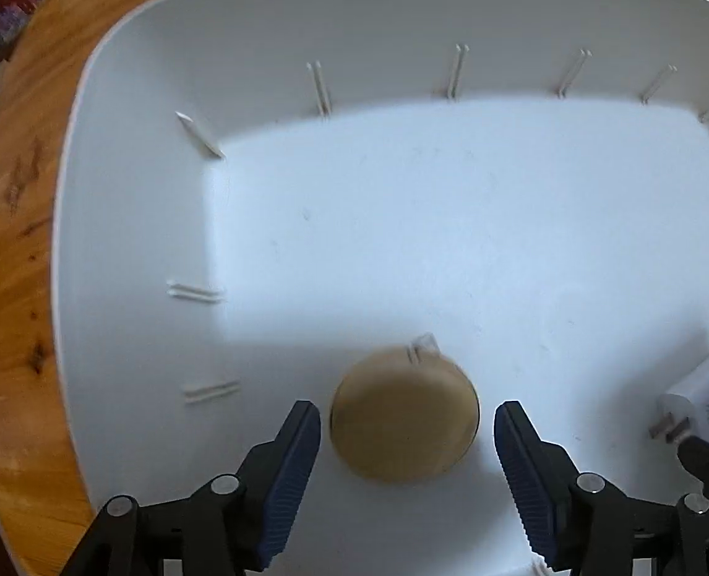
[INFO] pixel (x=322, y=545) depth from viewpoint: 0.13 m
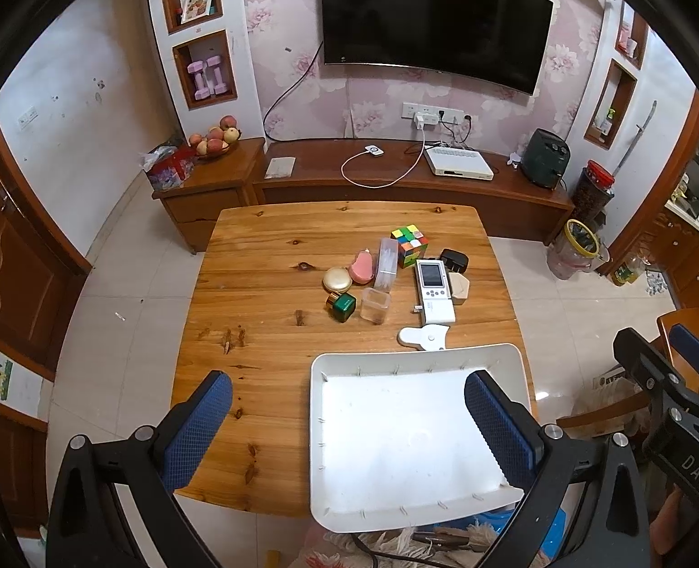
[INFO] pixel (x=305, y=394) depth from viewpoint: 0.40 m
